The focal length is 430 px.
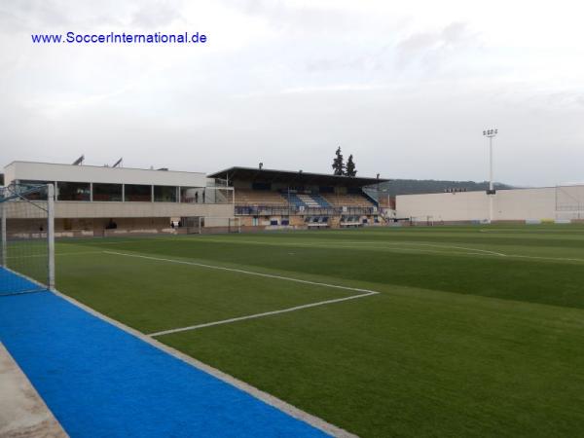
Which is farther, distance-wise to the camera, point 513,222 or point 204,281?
point 513,222

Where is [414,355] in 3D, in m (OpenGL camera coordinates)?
(1.63, -1.83, -5.78)

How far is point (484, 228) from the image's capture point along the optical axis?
52594 millimetres

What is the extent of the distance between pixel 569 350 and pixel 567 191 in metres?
77.0

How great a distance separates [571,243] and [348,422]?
2641 cm

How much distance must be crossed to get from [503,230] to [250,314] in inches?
1735

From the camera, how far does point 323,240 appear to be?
32188 mm

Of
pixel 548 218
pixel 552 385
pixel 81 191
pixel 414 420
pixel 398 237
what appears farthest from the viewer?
pixel 548 218

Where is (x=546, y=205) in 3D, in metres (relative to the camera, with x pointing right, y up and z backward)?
(42.78, 2.21, -72.69)

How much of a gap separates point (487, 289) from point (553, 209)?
72536 mm

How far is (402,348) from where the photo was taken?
6.09m

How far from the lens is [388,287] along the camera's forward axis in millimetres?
11430

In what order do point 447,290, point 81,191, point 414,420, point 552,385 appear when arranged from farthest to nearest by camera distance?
1. point 81,191
2. point 447,290
3. point 552,385
4. point 414,420

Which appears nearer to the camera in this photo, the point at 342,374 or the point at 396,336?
the point at 342,374

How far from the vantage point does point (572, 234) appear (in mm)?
35938

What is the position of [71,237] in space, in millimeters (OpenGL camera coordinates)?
(-23335, -1906, -45781)

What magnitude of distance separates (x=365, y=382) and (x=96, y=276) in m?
11.8

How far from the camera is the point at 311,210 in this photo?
73.8 m

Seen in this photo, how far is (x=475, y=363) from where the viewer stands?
5.48m

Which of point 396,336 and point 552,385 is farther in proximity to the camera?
point 396,336

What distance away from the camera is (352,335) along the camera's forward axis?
6855 millimetres

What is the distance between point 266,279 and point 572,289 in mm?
7988

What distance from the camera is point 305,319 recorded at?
26.0 feet
